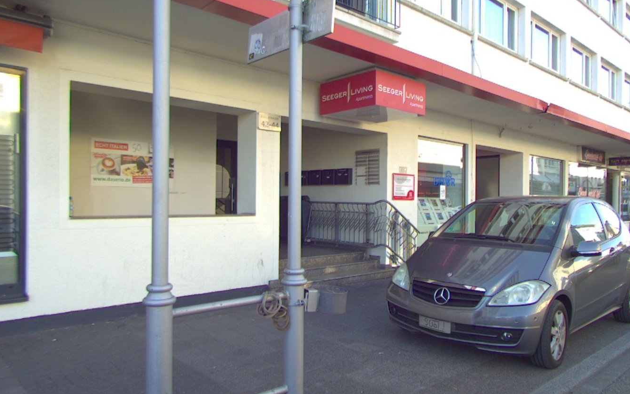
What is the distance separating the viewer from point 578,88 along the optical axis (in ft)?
51.0

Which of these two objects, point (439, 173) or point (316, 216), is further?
point (439, 173)

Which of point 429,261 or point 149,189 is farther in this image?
point 149,189

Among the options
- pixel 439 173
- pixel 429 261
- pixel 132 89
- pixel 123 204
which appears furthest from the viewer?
pixel 439 173

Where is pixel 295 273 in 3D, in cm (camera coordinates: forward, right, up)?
(772, -32, -122)

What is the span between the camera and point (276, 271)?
23.7 ft

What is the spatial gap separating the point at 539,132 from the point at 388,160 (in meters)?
6.93

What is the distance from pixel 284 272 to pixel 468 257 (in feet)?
11.8

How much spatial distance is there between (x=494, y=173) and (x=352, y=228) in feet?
30.6

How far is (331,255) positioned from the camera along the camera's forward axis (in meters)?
8.71

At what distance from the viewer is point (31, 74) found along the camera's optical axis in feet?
16.6

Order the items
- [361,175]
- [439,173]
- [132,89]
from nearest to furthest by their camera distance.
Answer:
[132,89] < [361,175] < [439,173]

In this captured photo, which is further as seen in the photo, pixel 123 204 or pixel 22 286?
pixel 123 204

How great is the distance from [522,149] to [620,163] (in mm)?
8362

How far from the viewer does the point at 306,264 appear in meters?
8.14

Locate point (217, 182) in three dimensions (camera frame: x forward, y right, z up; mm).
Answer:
(8886, -1847, 261)

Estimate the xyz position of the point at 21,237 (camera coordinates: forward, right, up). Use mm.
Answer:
(5059, -3154, -424)

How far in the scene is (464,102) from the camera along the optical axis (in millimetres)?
9440

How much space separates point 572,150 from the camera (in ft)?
50.0

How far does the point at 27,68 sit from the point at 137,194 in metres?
3.03

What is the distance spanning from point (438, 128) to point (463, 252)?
5802 mm

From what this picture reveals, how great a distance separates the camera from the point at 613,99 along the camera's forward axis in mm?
17955

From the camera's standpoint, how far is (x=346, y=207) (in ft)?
32.4
